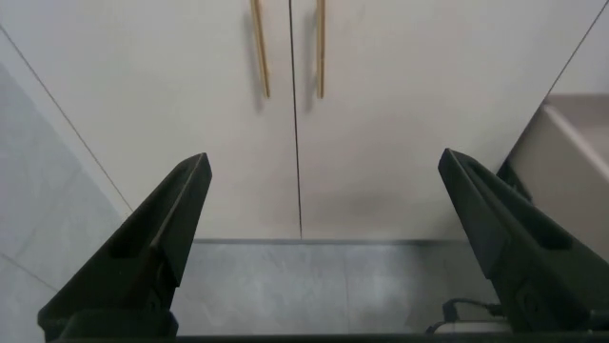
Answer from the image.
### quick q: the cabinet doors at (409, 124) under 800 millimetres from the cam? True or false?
True.

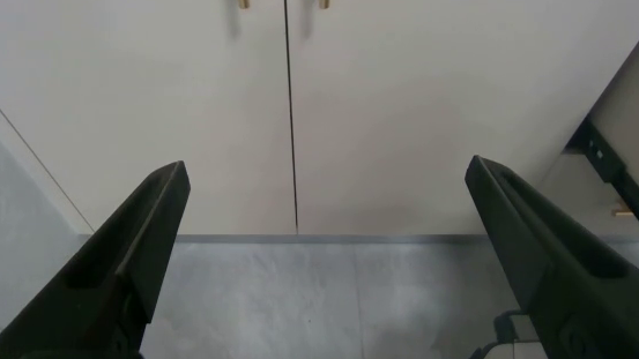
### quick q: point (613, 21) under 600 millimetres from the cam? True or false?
True.

